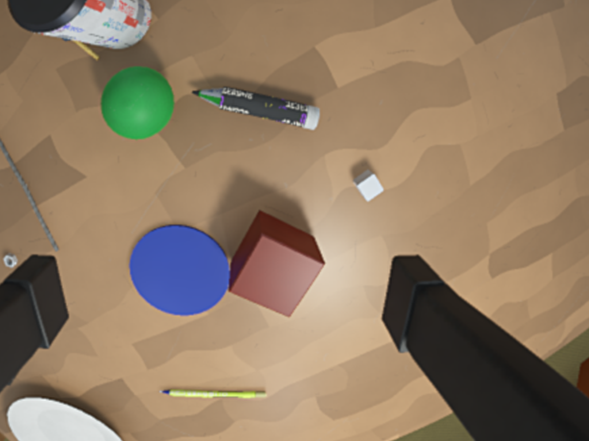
Operator: What's the z-distance of the ball at <137, 103> from the camera?
Robot: 23.6 centimeters.
Operator: Range to the marker at <262, 106>?
Robot: 28.3 centimeters.
Operator: Range to the coaster at <179, 269>?
Robot: 33.9 centimeters.
Operator: Tell me the distance from the camera to the block at <367, 184>.
Robot: 31.8 centimeters.
Operator: So which is further, the surface at <379, 413> or the nut at <7, 260>?
Robot: The surface at <379, 413>.
Operator: Give me the depth of the surface at <136, 322>.
Robot: 35.9 centimeters.
Operator: From this vantage point, how far off is the surface at <308, 103>?
Robot: 30.5 centimeters.
Operator: The surface at <420, 382> and the surface at <251, 152>: which one is nearer to the camera?
Robot: The surface at <251, 152>.
